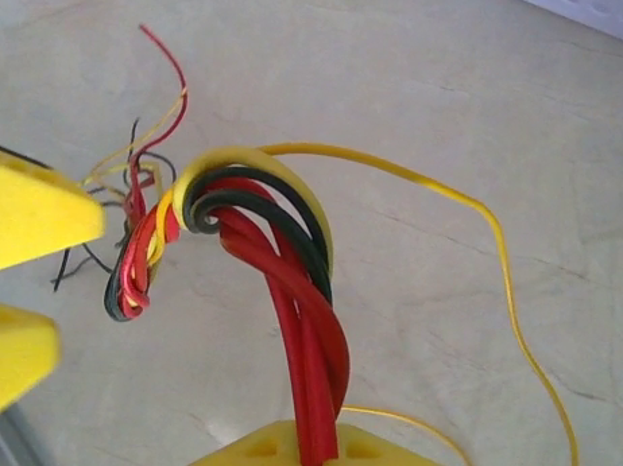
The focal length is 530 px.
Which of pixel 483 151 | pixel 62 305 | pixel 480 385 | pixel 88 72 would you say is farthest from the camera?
pixel 88 72

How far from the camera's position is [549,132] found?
10.69 inches

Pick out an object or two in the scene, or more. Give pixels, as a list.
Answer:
- cables (310, 348)

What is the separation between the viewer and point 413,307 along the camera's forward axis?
10.73 inches

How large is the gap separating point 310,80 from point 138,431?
0.24 m

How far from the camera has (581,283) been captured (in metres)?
0.24

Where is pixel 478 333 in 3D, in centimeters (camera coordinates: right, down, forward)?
(8.1, 4.9, 25.6)

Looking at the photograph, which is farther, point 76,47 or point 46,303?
point 76,47

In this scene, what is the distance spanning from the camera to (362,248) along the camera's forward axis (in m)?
0.29

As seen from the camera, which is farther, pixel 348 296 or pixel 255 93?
pixel 255 93

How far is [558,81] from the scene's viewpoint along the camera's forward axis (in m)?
0.28

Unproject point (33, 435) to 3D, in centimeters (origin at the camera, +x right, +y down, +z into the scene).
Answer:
(-18.8, 13.7, 34.8)

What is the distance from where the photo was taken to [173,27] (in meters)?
0.41

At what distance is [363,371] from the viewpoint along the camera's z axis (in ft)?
0.90

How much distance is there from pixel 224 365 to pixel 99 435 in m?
0.10

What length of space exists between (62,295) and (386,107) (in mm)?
260

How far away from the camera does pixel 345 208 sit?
305 mm

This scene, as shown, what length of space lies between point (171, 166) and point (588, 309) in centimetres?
27.0
